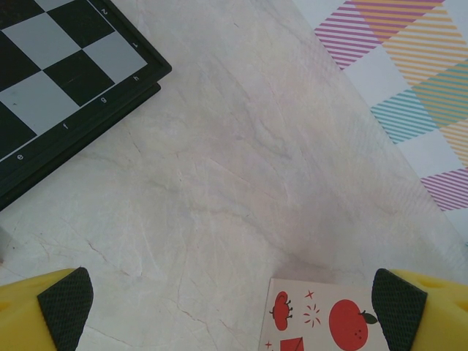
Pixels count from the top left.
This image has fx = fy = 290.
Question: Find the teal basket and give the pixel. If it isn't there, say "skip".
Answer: skip

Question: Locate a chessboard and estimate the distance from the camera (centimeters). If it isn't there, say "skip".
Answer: (x=59, y=88), 23.1 cm

